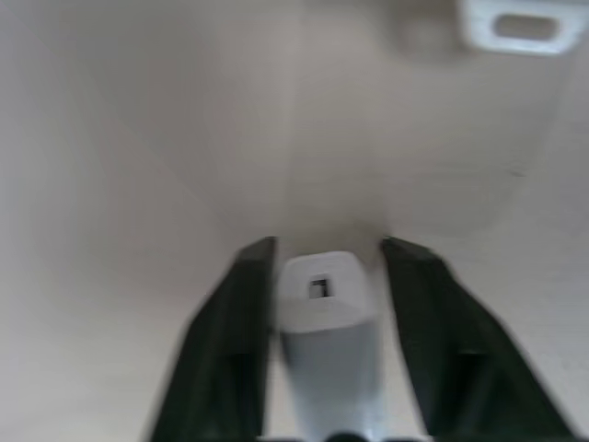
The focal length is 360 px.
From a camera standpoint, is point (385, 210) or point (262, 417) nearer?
point (262, 417)

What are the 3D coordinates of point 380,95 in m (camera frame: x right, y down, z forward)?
(0.021, -0.031, 0.090)

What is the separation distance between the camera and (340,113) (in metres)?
0.09

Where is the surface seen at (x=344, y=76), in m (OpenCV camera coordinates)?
(0.012, -0.036, 0.089)

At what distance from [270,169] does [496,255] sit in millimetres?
70

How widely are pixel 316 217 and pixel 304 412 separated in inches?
2.00

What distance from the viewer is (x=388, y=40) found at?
8.4 cm

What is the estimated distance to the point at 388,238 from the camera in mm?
103

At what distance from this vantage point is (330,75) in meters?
0.09

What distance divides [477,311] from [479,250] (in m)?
0.04

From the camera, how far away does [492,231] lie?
4.01 inches

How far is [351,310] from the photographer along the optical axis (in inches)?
3.33

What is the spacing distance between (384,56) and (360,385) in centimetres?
7.9

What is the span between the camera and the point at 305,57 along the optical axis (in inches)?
3.45

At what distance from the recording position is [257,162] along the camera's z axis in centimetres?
10.0

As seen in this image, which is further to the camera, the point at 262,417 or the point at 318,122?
the point at 318,122

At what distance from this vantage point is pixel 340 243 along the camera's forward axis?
0.348 ft

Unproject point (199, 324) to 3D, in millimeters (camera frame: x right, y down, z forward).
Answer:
(-19, 21, 74)

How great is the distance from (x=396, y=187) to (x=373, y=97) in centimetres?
2.5

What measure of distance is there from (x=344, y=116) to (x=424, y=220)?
1.46 inches

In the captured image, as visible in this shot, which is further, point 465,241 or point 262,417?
point 465,241
